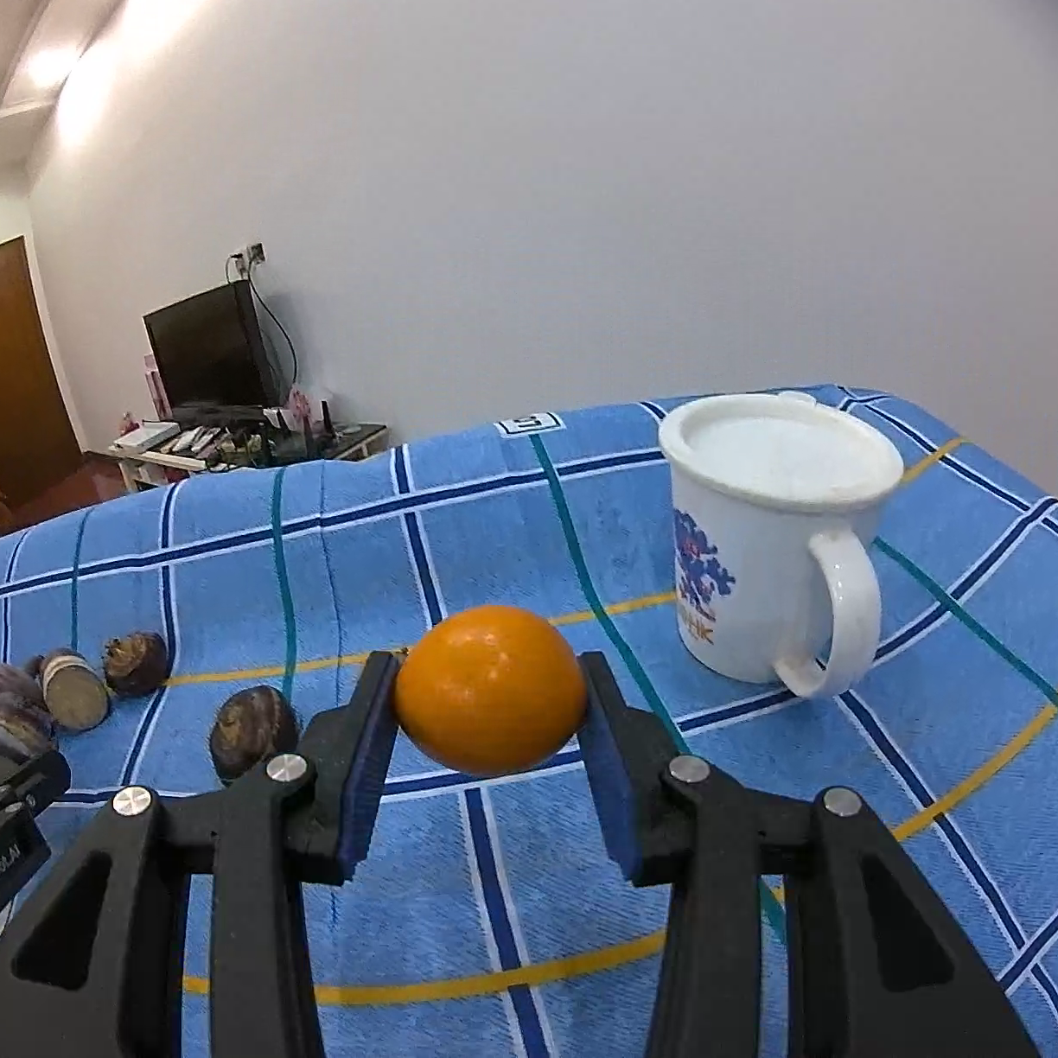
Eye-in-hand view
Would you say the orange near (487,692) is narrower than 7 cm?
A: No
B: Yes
B: Yes
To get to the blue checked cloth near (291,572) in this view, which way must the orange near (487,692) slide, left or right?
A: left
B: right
A: left
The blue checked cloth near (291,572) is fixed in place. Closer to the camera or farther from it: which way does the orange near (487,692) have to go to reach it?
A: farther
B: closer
A: farther
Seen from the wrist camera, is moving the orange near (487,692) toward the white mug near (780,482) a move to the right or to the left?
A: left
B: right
B: right
